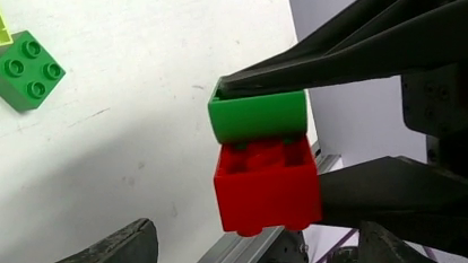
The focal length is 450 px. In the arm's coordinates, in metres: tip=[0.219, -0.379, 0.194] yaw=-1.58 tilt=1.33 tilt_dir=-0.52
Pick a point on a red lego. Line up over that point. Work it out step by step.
Red lego: at (266, 178)
Going straight down, the gripper lands at: (255, 230)
Offset right in the picture ~ -0.012 m, after correcting for the viewing angle (in raw pixels, the point is right of the landing spot)
Offset up in the picture ~ 0.015 m
Picture right, in the arm's axes = (cos(yaw), sin(yaw)) = (cos(-1.58), sin(-1.58)) = (-0.009, -1.000)
Picture up, in the arm's axes = (-sin(yaw), cos(yaw)) = (1.000, -0.009)
Move = offset right * picture right + offset up * picture up = -0.012 * (-0.009, -1.000) + 0.015 * (1.000, -0.009) = (0.015, 0.012) m
New position = tip + move = (0.219, -0.379) + (0.015, 0.012) = (0.234, -0.367) m
Length of the move = sqrt(0.015**2 + 0.012**2) = 0.019 m
Lined up before moving (within 0.02 m)? 0.019 < 0.02, so yes
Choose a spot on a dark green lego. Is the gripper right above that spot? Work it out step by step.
Dark green lego: at (20, 71)
Going straight down, the gripper lands at: (255, 230)
Offset right in the picture ~ 0.011 m, after correcting for the viewing angle (in raw pixels, the point is left of the landing spot)
Offset up in the picture ~ 0.087 m
Picture right, in the arm's axes = (cos(yaw), sin(yaw)) = (cos(-1.58), sin(-1.58)) = (-0.009, -1.000)
Picture up, in the arm's axes = (-sin(yaw), cos(yaw)) = (1.000, -0.009)
Move = offset right * picture right + offset up * picture up = 0.011 * (-0.009, -1.000) + 0.087 * (1.000, -0.009) = (0.087, -0.012) m
New position = tip + move = (0.219, -0.379) + (0.087, -0.012) = (0.306, -0.391) m
Length of the move = sqrt(0.087**2 + (-0.012)**2) = 0.088 m
Lined up (within 0.02 m)? 0.088 >= 0.02, so no
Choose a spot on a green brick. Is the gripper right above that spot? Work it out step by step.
Green brick: at (278, 114)
Going straight down, the gripper lands at: (255, 230)
Offset right in the picture ~ -0.002 m
Offset up in the picture ~ 0.038 m
Picture right, in the arm's axes = (cos(yaw), sin(yaw)) = (cos(-1.58), sin(-1.58)) = (-0.009, -1.000)
Picture up, in the arm's axes = (-sin(yaw), cos(yaw)) = (1.000, -0.009)
Move = offset right * picture right + offset up * picture up = -0.002 * (-0.009, -1.000) + 0.038 * (1.000, -0.009) = (0.038, 0.002) m
New position = tip + move = (0.219, -0.379) + (0.038, 0.002) = (0.257, -0.377) m
Length of the move = sqrt(0.038**2 + 0.002**2) = 0.038 m
Lined up (within 0.02 m)? 0.038 >= 0.02, so no
